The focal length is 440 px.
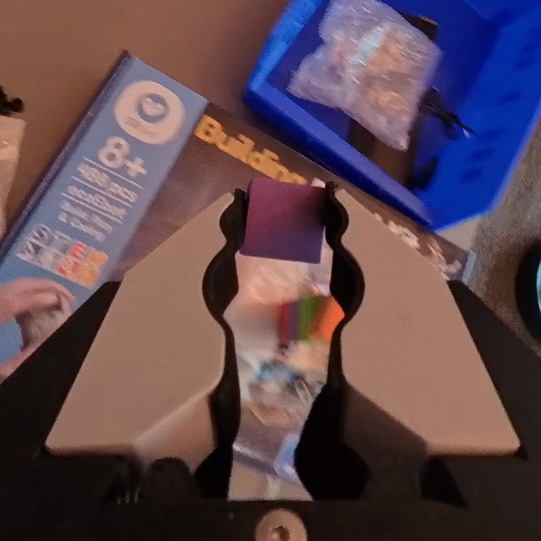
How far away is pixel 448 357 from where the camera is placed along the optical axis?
0.077 meters

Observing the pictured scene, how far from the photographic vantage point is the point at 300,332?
27.7 centimetres

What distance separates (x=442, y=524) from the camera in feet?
0.173

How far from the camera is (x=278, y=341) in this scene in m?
0.286

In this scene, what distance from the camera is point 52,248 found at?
0.924 ft

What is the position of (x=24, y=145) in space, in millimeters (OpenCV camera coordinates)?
(-186, -97, 331)

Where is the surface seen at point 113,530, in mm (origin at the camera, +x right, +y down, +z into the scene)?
(-18, 29, 53)

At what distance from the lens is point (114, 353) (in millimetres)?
79

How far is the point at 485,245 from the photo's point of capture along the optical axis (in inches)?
52.16

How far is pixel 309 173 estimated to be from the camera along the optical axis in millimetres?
335

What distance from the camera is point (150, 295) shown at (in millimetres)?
90
